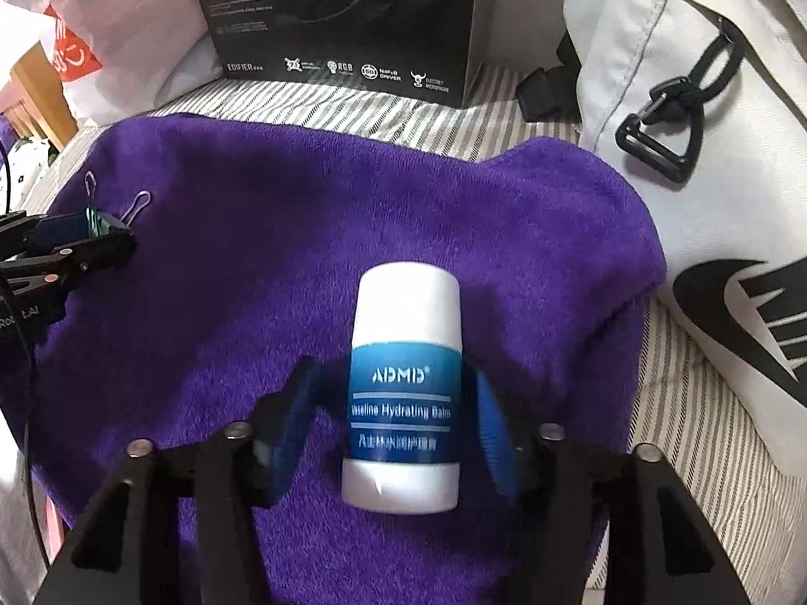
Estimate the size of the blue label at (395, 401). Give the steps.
Real span ≈ 3.2 cm
Edge pixels: (348, 400), (459, 404)
Apparent span = √((459 − 348)² + (404 − 400)²) = 111 px
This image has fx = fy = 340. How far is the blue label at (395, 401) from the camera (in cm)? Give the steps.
Depth = focal length × real span ÷ apparent span = 340 × 3.2 ÷ 111 = 9.8 cm
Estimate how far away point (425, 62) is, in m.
0.185
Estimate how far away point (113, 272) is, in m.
0.152
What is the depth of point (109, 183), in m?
0.174
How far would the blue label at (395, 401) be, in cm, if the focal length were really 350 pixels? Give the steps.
Depth = focal length × real span ÷ apparent span = 350 × 3.2 ÷ 111 = 10.1 cm
